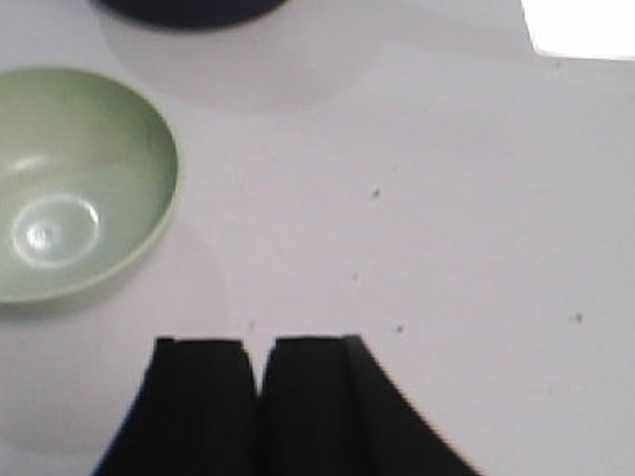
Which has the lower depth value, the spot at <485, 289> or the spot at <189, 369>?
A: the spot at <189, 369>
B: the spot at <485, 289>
A

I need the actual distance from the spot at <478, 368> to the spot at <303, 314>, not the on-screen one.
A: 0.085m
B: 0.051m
A

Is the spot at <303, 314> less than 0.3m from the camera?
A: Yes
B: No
B

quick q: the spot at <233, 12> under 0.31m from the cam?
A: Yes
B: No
B

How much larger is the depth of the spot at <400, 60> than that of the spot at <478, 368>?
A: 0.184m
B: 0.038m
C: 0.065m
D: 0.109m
D

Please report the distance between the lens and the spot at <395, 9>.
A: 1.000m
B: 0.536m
B

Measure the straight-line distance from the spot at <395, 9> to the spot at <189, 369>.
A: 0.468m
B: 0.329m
A

